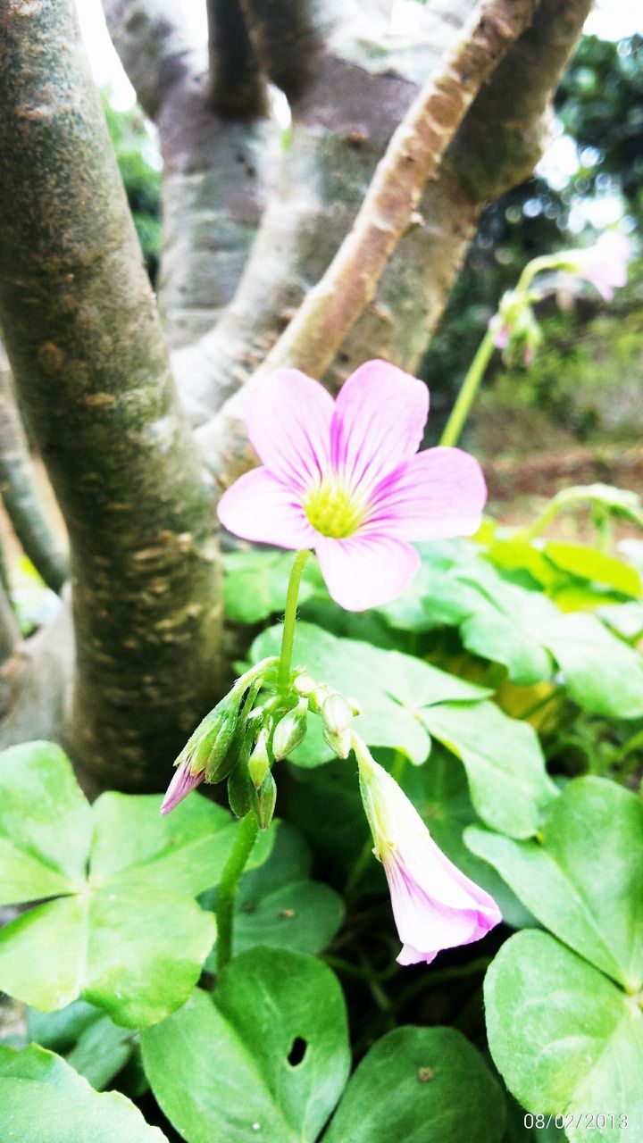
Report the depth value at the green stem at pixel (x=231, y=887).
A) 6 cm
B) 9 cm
B)
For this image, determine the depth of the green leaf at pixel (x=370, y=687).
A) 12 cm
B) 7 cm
A)
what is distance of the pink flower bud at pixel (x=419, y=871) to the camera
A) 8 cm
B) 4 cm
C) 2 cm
A)
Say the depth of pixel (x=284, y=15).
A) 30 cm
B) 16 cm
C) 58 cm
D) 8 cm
B)
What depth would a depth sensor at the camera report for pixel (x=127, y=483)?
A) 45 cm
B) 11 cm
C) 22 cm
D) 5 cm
B)
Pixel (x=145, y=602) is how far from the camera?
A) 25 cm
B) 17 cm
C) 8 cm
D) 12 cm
D)
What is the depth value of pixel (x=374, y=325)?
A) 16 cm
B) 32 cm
A)
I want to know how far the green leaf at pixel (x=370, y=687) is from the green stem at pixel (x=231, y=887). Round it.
3 cm.
